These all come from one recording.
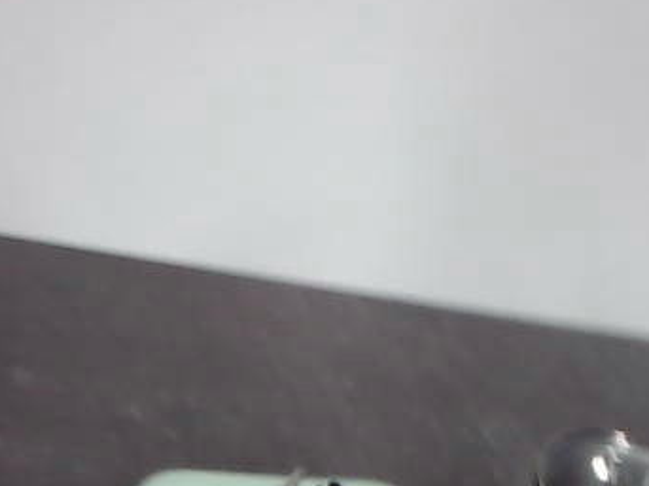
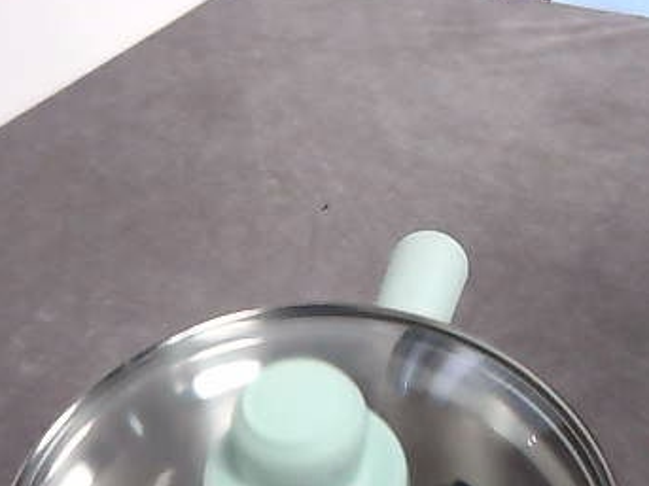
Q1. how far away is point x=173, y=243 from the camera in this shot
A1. 21.8 inches.

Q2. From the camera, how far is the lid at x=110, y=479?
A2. 9.7 inches.

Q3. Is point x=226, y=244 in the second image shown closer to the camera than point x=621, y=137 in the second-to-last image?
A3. Yes.

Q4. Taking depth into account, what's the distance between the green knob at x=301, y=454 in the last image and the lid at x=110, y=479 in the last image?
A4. 3.5 inches.

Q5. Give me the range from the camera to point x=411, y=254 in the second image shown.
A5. 13.3 inches.

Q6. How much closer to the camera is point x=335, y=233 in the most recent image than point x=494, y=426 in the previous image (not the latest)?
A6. 7.3 inches.

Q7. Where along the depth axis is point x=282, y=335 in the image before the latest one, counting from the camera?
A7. 29.6 inches.

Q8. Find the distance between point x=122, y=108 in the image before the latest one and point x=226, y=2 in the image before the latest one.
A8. 4.7 inches.

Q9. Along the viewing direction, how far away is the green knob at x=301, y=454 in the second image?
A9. 7.2 inches.

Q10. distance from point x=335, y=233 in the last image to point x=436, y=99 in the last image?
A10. 7.3 inches.

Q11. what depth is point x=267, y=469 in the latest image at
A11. 7.4 inches.

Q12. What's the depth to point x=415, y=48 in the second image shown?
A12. 29.7 inches.

